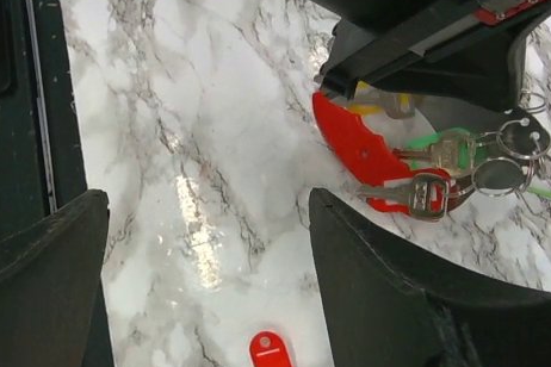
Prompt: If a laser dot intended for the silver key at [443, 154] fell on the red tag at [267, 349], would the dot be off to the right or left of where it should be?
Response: left

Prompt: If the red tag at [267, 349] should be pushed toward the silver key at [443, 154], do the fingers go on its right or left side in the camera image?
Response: left

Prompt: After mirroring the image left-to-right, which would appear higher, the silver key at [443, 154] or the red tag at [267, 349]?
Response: the silver key

